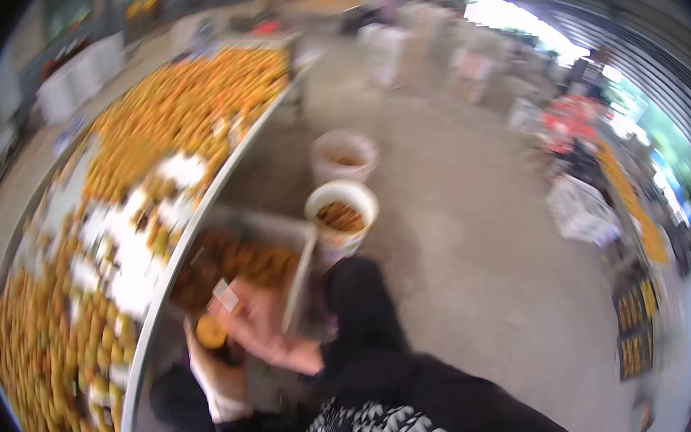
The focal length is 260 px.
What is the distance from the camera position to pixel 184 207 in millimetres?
592

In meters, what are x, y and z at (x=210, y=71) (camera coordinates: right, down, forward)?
(-0.677, -0.723, 1.014)

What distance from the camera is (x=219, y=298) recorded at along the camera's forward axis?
0.878ft

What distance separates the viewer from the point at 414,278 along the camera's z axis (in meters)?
0.970

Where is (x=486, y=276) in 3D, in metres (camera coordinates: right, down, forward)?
(0.641, 0.270, 1.023)

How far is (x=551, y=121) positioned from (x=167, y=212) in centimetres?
228.9

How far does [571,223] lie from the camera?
1.132m

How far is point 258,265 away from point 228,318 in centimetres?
52.4

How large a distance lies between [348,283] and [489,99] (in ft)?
8.249

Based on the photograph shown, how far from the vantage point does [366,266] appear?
511 millimetres

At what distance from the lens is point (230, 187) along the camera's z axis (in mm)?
1150

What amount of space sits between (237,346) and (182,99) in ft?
3.334

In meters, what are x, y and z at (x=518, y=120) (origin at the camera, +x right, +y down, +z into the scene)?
(1.547, -0.886, 1.822)

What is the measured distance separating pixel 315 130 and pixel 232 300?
1.368 m

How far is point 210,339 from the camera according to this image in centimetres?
28.2

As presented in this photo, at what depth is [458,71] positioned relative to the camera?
215.9 cm

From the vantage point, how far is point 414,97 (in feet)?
6.500

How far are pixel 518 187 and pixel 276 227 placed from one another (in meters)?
1.563
